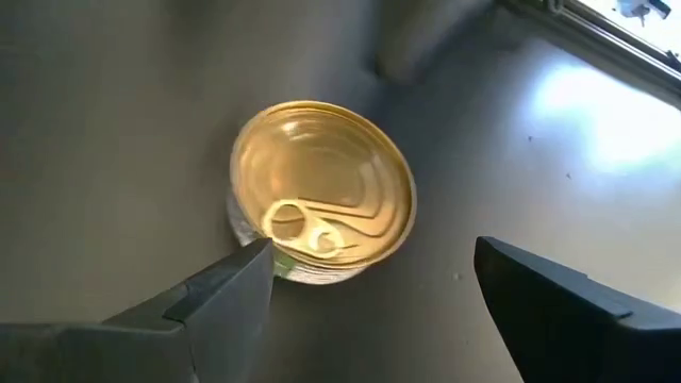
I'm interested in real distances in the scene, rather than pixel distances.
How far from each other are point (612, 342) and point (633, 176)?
366 mm

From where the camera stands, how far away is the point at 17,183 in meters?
0.142

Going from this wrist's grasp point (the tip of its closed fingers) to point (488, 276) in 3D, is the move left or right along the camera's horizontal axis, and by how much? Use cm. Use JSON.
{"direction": "right", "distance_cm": 3.0}

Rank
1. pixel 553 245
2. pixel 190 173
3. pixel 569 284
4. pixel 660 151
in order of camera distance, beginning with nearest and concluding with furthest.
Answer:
pixel 569 284, pixel 190 173, pixel 553 245, pixel 660 151

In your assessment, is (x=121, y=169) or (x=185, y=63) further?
(x=185, y=63)

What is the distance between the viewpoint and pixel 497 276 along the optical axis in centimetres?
9.3

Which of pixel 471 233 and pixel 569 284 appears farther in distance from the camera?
pixel 471 233

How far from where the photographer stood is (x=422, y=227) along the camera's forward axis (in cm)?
20.8

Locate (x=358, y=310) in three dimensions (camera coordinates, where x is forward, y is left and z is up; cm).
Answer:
(16.9, -0.6, -5.8)

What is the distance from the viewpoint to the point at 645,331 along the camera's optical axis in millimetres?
55

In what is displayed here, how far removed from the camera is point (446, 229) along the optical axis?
0.215m

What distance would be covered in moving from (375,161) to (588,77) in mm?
386

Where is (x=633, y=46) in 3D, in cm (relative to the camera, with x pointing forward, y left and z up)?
(47.4, -39.8, 20.2)

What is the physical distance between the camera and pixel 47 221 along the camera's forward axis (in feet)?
0.457

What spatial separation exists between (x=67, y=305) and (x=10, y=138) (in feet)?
0.263

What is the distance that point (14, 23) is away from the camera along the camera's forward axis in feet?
0.573

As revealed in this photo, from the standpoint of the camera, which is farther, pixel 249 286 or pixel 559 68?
pixel 559 68

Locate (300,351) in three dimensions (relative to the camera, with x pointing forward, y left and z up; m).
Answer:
(0.151, 0.020, -0.070)

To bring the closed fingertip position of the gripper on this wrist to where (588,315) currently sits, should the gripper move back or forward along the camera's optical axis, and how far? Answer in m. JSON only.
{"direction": "back", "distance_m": 0.046}

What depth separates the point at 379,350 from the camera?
0.164 m

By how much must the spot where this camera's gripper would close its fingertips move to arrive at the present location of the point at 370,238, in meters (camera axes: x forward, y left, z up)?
(0.042, 0.000, -0.002)

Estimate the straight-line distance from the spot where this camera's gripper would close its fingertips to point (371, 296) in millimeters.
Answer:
75

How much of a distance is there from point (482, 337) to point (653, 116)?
424mm

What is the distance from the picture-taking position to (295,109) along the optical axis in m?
0.160

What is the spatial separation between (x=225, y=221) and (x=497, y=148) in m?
0.214

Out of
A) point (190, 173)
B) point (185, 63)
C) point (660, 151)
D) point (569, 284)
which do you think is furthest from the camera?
point (660, 151)

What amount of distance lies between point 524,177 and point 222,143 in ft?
0.727
